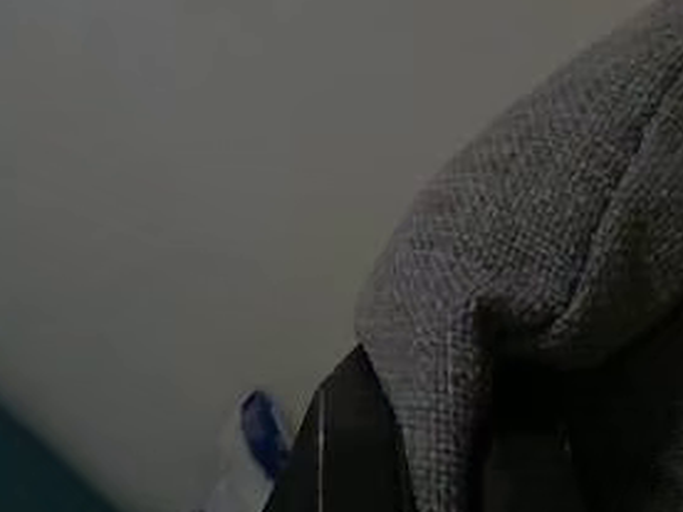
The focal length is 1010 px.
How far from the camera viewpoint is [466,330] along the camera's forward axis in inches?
3.22

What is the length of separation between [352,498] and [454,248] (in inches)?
0.91

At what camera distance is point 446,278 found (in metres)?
0.09

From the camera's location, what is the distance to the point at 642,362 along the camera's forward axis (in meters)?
0.09

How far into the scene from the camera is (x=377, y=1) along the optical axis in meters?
0.82

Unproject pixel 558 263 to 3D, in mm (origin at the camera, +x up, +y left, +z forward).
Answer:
(-1, -18, 82)

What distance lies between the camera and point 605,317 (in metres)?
0.08

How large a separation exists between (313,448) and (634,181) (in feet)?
0.11

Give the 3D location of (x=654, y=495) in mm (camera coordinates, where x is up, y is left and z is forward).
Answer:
(-22, -29, 92)

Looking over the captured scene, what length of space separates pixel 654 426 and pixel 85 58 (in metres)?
0.85

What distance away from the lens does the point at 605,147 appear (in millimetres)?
85

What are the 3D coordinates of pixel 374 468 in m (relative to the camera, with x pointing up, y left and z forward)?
(-0.017, -0.003, 0.078)

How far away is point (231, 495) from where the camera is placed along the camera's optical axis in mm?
1056

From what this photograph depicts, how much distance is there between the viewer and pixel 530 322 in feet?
0.27

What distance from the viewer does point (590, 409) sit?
94mm
